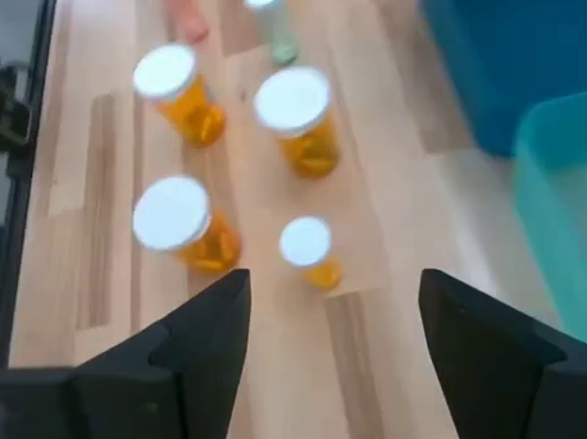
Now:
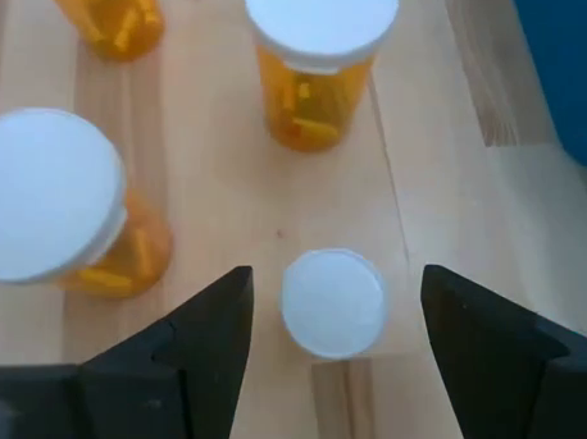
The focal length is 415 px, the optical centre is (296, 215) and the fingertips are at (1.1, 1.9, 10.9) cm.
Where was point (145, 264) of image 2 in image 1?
[227, 254]
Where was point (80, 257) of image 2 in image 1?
[195, 239]
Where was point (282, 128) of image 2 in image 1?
[299, 167]
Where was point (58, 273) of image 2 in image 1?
[186, 245]
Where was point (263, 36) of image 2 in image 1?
[266, 123]
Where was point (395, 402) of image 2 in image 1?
[376, 316]
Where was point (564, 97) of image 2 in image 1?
[472, 116]
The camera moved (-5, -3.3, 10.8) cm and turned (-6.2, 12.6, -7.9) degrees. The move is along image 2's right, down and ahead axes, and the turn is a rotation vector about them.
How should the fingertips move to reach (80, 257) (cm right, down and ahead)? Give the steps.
Match in image 1: (195, 239)
Lens distortion: small
Without the rotation = (195, 239) rotated by (6.2, -12.6, 7.9) degrees = (92, 172)
Disparity in y = 172 - 257 = -85 px
Pixels from centre = 172 - 215 = -43 px
Depth = (focal length × move down - pixels from centre × move ahead) / disparity = (415 × (-3.3) - (-43) × 10.8) / (-85) = (-1369.5 - (-464.4)) / (-85) = -905.1 / (-85) = 10.6 cm
Right of the camera = (x - centre x) × depth / focal length = (80 - 296) × 10.6 / 415 = -5.5 cm
Down from the camera = (y - centre y) × depth / focal length = (257 - 215) × 10.6 / 415 = 1.1 cm
From the fingertips = (right, down, depth) - fingertips = (-5.5, 1.1, 10.6) - (1.1, 1.9, 10.9) = (-6.6, -0.8, -0.3) cm
Between the fingers? no
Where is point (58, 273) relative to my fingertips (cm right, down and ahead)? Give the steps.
Match in image 1: (186, 245)
Lens distortion: small
Without the rotation = (186, 245) rotated by (6.2, -12.6, 7.9) degrees = (80, 177)
Disparity in y = 177 - 273 = -96 px
Pixels from centre = 177 - 215 = -38 px
Depth = (focal length × move down - pixels from centre × move ahead) / disparity = (415 × (-3.3) - (-38) × 10.8) / (-96) = (-1369.5 - (-410.4)) / (-96) = -959.1 / (-96) = 10.0 cm
Right of the camera = (x - centre x) × depth / focal length = (58 - 296) × 10.0 / 415 = -5.7 cm
Down from the camera = (y - centre y) × depth / focal length = (273 - 215) × 10.0 / 415 = 1.4 cm
From the fingertips = (right, down, depth) - fingertips = (-5.7, 1.4, 10.0) - (1.1, 1.9, 10.9) = (-6.8, -0.5, -0.9) cm
Between the fingers? no
